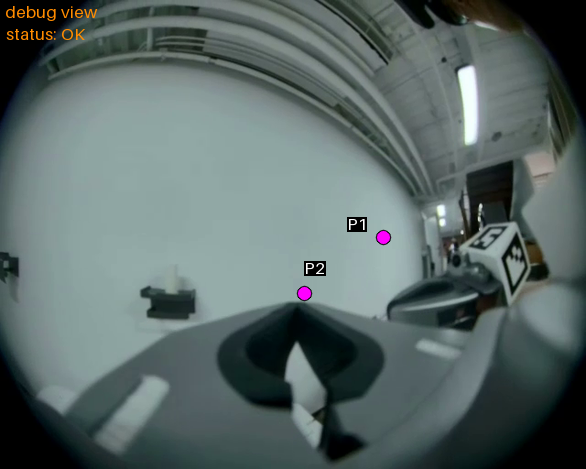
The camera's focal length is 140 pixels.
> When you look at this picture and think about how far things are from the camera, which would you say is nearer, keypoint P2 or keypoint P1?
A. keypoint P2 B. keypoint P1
A.
